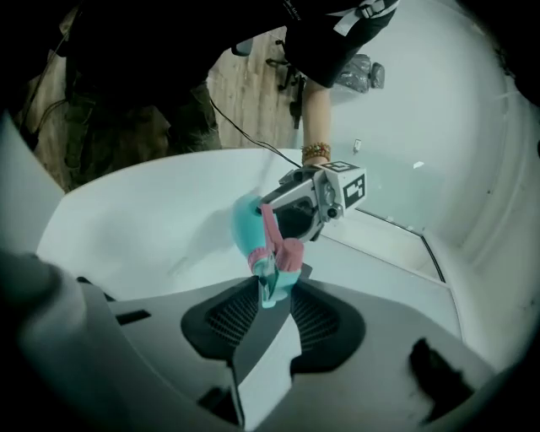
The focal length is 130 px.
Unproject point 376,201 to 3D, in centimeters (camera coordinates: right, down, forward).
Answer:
(147.6, -20.2, 150.3)

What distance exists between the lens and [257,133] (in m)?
1.292

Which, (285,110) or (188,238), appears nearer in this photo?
(188,238)

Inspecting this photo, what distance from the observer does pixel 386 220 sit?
57.41 inches

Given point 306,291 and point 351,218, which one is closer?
point 306,291

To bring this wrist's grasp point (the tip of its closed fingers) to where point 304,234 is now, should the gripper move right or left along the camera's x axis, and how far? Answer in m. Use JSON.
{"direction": "right", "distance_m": 0.064}

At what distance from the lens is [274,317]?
1.508ft

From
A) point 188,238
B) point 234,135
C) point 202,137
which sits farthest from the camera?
point 234,135

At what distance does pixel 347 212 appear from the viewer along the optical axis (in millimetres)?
214

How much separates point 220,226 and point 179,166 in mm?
183

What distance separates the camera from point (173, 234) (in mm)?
217

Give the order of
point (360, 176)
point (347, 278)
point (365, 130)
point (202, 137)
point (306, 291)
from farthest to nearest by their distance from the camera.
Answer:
point (365, 130), point (347, 278), point (202, 137), point (360, 176), point (306, 291)

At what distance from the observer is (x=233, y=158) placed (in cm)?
27.9

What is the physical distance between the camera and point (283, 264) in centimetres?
9.4

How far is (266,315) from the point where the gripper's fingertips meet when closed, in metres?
0.522

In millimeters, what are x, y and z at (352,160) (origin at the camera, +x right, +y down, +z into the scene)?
(1122, -771, 1539)

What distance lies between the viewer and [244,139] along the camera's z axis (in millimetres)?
1155

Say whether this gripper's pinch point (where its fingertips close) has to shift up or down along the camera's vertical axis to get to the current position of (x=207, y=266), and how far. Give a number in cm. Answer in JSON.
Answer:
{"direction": "down", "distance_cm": 9.4}

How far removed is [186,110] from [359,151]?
6.384ft

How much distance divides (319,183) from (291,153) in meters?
0.374

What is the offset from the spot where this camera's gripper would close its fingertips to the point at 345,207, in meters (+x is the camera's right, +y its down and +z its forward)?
(0.137, -0.066, 0.101)

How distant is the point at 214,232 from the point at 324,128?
0.398 m

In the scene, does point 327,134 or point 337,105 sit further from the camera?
point 337,105

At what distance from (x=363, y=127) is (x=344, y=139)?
12.17 inches

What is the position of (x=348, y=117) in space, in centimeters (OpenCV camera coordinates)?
(105.8, -135.6, 134.7)

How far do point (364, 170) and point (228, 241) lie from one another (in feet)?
1.253

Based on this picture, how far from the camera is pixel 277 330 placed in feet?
1.365
